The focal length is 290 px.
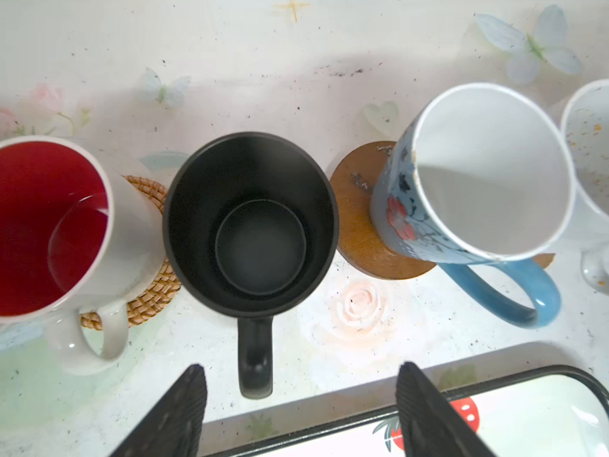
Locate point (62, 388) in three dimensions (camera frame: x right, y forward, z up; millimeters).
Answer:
(-166, 207, -102)

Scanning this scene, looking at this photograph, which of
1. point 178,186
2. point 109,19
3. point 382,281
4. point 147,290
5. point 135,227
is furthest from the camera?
point 109,19

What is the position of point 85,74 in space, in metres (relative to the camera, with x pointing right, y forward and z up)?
(-0.189, 0.248, 0.125)

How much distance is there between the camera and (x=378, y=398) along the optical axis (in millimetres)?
224

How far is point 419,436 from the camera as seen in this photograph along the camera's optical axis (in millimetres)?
83

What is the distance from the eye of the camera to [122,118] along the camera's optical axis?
24.5 cm

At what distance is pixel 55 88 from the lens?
0.800 feet

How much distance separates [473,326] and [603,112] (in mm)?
164

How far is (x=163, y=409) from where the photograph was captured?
0.248ft

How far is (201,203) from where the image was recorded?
171 mm

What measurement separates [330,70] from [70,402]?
0.317 metres

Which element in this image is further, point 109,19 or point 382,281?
point 109,19

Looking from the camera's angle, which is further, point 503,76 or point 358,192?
point 503,76

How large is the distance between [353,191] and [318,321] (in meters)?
0.100

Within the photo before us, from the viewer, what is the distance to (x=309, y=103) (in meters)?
0.263

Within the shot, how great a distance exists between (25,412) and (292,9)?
1.212 feet

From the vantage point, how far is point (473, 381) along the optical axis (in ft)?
0.764
